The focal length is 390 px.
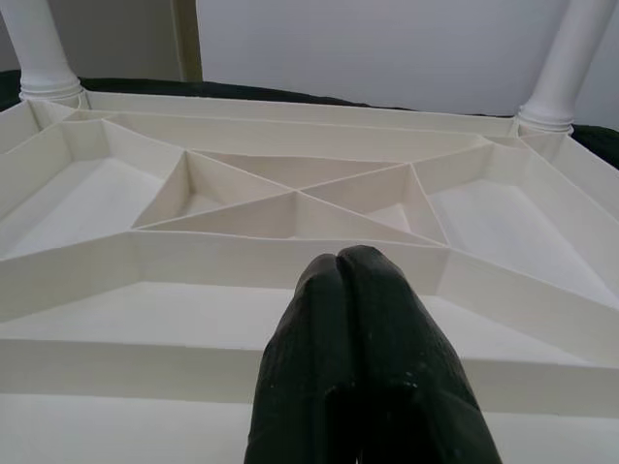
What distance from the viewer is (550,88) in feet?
1.07

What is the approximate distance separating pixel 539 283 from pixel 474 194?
110 millimetres

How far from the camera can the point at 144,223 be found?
0.21 meters

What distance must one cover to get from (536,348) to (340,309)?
125 millimetres

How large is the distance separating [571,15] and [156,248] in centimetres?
35.2

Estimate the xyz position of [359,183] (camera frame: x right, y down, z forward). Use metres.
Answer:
(0.032, -0.031, 0.252)

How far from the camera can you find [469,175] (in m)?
0.27

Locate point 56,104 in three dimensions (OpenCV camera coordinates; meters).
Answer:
(-0.201, -0.102, 0.308)

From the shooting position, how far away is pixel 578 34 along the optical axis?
1.008 feet

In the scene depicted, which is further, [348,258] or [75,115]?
[75,115]

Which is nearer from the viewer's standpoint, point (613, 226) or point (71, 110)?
point (613, 226)

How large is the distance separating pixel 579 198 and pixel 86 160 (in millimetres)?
315

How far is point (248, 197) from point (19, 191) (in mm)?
132

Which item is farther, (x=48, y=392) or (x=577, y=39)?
(x=577, y=39)

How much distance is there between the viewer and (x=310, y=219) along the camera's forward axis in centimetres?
21.8

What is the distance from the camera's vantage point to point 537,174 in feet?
0.86

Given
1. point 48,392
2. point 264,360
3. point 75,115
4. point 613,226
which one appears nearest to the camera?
point 264,360

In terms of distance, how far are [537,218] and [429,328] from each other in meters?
0.21

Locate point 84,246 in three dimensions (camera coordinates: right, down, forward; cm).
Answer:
(-9.5, 0.6, 16.6)

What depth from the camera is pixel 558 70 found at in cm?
32.0

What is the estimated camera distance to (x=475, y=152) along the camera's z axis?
26.7 cm

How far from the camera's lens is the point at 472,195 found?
0.859ft

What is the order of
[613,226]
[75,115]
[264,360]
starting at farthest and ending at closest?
[75,115] > [613,226] > [264,360]
